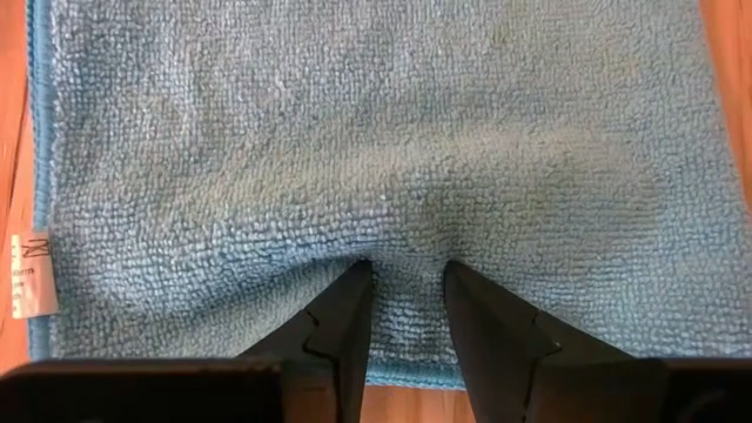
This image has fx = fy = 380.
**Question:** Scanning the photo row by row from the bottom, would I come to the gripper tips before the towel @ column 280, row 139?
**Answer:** Yes.

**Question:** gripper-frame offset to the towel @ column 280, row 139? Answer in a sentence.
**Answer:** It's 4.0 centimetres left, 3.8 centimetres up and 1.7 centimetres forward in the gripper's frame.

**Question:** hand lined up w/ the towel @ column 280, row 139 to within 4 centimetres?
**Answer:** no

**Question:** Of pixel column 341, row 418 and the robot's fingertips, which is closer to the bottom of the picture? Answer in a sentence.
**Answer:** Pixel column 341, row 418 is nearer the bottom of the picture than the robot's fingertips.

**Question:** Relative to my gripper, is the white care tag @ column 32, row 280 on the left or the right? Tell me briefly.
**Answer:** Left, judging by the image.

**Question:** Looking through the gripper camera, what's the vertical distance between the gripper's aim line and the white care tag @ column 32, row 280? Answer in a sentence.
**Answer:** Jog 0.5 centimetres up.

